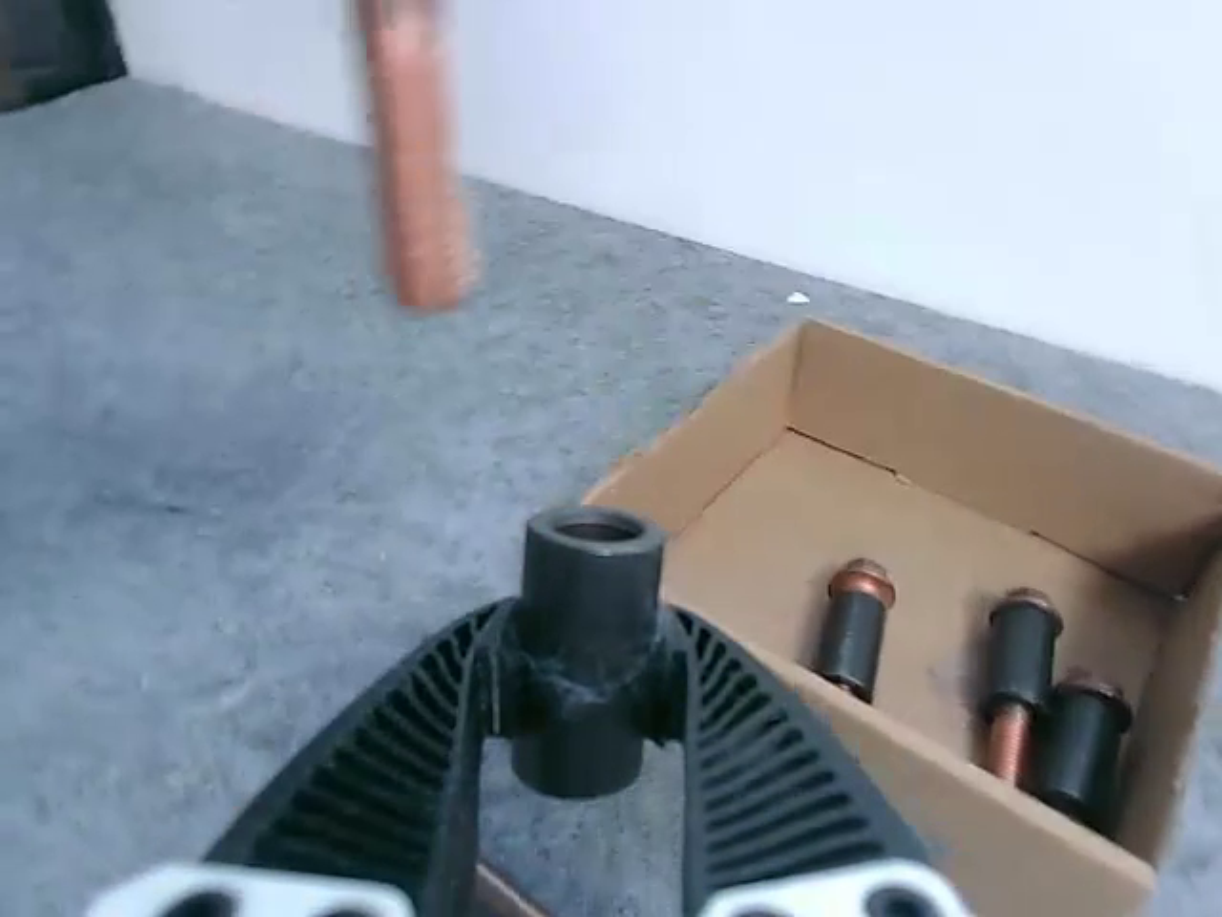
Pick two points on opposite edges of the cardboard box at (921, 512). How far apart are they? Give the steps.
Real span ≈ 17.8 cm
Edges: (763, 352), (1181, 776)
Apparent span = √((1181 - 763)² + (776 - 352)²) = 595 px
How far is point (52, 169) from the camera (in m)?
0.525
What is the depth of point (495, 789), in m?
0.225
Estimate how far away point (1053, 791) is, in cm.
21.6
